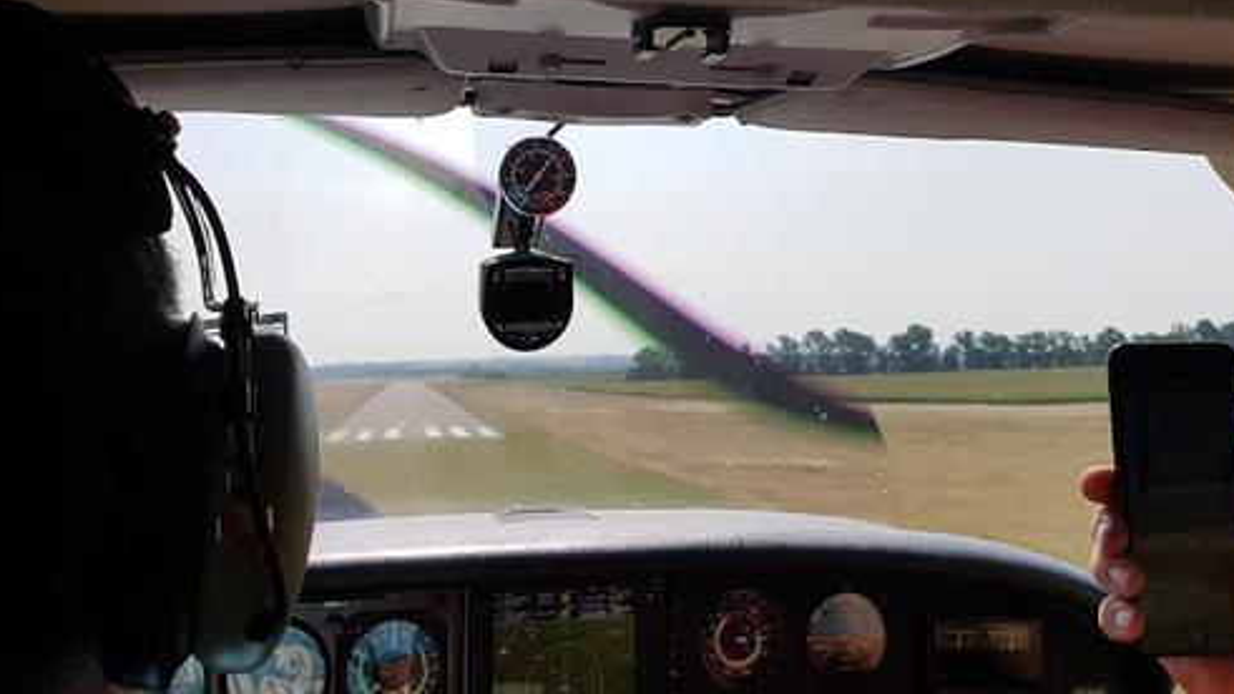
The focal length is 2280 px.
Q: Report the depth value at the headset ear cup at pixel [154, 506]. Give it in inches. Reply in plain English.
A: Relative to the camera, the headset ear cup at pixel [154, 506] sits at a depth of 27.8in.
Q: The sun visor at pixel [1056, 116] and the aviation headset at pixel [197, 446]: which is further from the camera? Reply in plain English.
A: Between the sun visor at pixel [1056, 116] and the aviation headset at pixel [197, 446], the object deeper in the scene is the sun visor.
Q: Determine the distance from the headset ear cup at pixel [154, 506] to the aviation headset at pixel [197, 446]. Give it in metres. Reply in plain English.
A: In the real scene, the headset ear cup at pixel [154, 506] and the aviation headset at pixel [197, 446] are separated by 0.023m, point to point.
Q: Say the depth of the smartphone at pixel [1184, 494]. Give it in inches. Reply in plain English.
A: The distance from the camera to the smartphone at pixel [1184, 494] is 44.4in.
